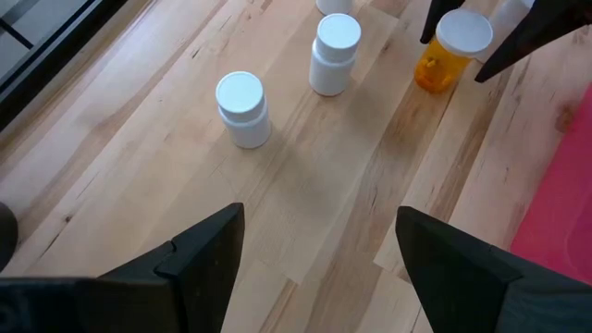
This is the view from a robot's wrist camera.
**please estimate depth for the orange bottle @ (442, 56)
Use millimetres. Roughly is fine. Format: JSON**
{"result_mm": 260}

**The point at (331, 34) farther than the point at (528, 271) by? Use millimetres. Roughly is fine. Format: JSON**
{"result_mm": 176}

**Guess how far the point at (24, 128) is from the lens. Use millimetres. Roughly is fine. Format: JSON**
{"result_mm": 284}

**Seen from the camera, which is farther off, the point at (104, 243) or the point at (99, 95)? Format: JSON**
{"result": "point at (99, 95)"}

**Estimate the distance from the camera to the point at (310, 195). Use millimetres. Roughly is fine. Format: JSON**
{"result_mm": 271}

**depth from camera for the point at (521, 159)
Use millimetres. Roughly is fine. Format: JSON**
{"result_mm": 285}

